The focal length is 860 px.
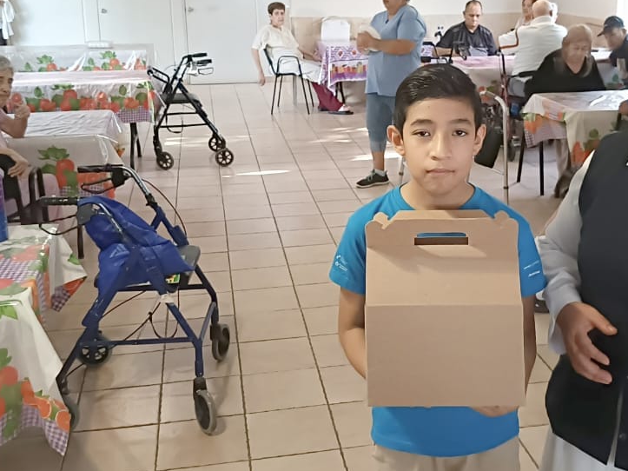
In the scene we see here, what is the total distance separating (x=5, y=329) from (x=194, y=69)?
8.26 meters

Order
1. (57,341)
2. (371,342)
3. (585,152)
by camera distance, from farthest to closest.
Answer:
(585,152), (57,341), (371,342)

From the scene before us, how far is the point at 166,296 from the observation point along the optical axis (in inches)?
152

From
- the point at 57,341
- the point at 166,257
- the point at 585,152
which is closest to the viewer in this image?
the point at 166,257

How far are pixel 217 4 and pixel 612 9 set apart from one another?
4.51 meters

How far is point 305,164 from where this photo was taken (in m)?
6.37

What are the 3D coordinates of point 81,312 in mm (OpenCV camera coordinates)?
(-998, 326, 3820)

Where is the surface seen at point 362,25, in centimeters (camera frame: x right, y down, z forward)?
(55, -239, 959)

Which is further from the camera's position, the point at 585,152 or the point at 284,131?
the point at 284,131

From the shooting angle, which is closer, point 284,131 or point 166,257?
point 166,257

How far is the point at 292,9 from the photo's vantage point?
9535 mm

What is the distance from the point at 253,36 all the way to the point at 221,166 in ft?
13.8

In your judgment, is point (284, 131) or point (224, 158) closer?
point (224, 158)

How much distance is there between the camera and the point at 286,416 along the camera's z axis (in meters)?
2.93

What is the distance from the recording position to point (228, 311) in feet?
12.4

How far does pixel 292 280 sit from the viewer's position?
4.10 m

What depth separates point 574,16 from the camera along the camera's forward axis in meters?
8.95

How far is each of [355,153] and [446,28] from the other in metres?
3.63

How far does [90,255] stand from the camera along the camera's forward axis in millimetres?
4606

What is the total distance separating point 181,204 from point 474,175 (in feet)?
6.53

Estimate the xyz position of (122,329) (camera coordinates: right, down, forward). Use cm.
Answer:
(-78, 38, 362)

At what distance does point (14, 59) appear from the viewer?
26.1ft

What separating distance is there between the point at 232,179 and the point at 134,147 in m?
1.15
